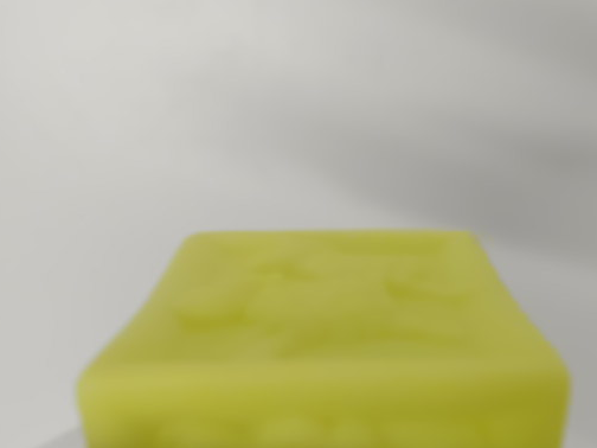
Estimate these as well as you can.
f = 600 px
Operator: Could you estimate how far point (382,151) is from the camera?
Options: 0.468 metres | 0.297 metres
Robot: 0.297 metres
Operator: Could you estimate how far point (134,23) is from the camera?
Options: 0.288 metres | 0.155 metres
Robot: 0.288 metres
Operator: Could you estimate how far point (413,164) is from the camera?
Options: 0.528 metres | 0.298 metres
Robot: 0.298 metres
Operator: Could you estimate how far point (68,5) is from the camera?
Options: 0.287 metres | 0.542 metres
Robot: 0.287 metres
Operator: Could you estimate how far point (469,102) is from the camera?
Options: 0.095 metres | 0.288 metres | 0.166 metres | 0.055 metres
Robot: 0.288 metres
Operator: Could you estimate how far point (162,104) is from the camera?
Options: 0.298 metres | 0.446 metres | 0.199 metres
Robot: 0.298 metres
